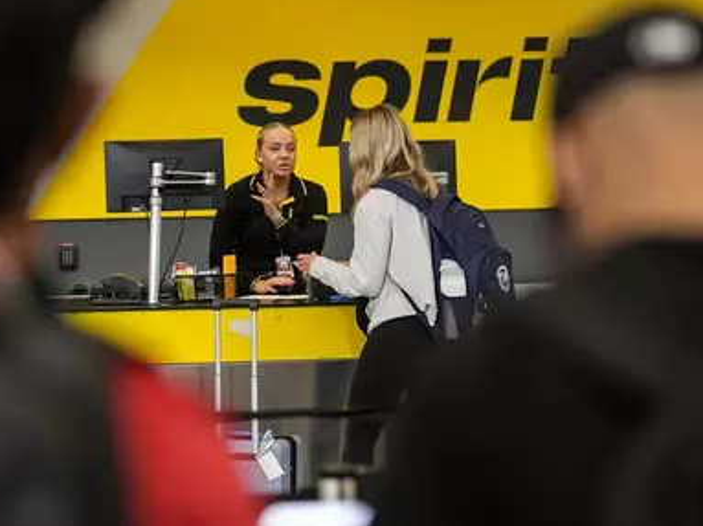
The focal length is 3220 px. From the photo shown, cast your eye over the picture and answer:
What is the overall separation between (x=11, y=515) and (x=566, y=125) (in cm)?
78

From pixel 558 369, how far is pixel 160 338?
10.0 meters

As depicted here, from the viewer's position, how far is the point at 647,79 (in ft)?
7.43

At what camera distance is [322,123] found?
1751 centimetres

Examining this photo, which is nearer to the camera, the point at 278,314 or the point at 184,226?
the point at 278,314

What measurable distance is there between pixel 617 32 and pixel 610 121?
0.07 meters

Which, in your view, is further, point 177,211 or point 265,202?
point 177,211

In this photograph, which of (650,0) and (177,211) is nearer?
(650,0)

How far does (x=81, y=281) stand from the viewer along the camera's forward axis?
17.4 metres

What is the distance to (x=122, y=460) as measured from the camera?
170 centimetres

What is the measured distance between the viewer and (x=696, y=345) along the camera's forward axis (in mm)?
2125

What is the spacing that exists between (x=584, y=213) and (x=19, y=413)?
74 centimetres

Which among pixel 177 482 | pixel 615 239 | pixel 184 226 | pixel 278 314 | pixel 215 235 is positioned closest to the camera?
pixel 177 482

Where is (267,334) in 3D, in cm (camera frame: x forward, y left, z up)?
(1208, 32, -27)

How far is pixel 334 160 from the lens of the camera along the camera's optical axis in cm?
1752

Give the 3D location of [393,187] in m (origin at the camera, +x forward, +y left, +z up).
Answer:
(10.35, -0.14, 0.24)

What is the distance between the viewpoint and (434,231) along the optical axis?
1043cm

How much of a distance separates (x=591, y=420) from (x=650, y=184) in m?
0.24

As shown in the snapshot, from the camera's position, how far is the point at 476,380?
2.13 m

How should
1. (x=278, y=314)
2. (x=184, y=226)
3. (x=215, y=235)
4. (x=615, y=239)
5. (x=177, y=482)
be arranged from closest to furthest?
(x=177, y=482) → (x=615, y=239) → (x=278, y=314) → (x=215, y=235) → (x=184, y=226)

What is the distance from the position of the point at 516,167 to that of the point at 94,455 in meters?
16.2

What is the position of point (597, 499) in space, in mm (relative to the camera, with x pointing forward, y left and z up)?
(2105, -161, -155)

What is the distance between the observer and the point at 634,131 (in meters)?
2.26
